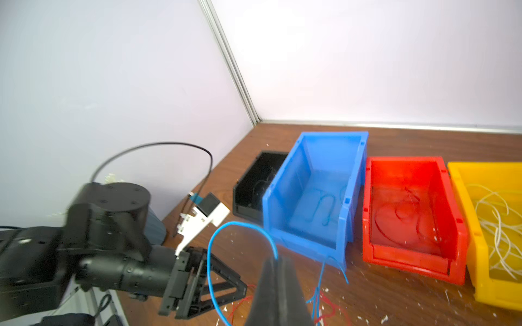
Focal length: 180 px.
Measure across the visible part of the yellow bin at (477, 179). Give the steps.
Actual size ≈ 19.1 cm
Opposite edges: (484, 162), (484, 303)
Size in the image = 303 - 162 = 141 px
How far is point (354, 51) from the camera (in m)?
0.492
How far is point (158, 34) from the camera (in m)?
0.555
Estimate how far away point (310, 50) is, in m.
0.555
